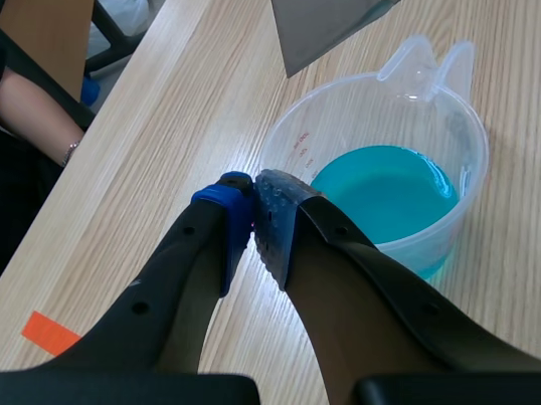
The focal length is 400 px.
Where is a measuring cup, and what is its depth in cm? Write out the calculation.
Position in the image: (412, 106)
Edges: (333, 82), (481, 185)
Size in the image = √((481 − 333)² + (185 − 82)²) = 180 px
Real size ≈ 8.2 cm
Depth = focal length × real size ÷ size in the image = 400 × 8.2 ÷ 180 = 18.2 cm
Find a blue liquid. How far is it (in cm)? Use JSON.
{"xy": [390, 188], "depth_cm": 23.1}
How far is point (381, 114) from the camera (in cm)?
20.7
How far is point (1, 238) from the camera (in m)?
0.503
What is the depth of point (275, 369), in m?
0.222
